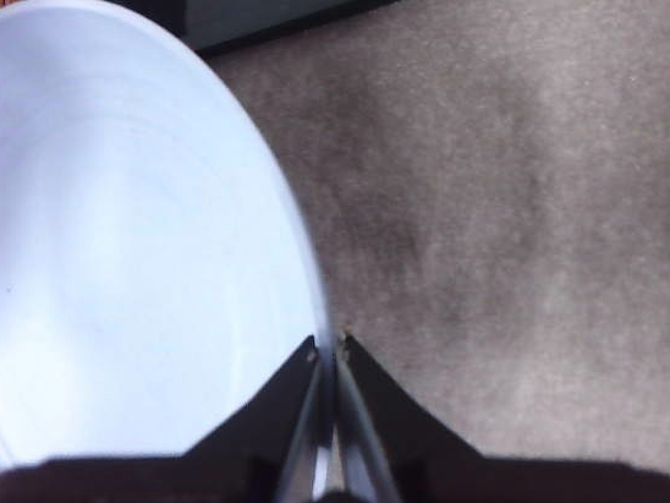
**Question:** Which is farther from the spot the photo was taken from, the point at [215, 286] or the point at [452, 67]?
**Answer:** point at [452, 67]

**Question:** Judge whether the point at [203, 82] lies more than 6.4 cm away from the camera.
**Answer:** Yes

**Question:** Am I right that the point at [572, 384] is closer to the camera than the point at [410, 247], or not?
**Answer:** Yes

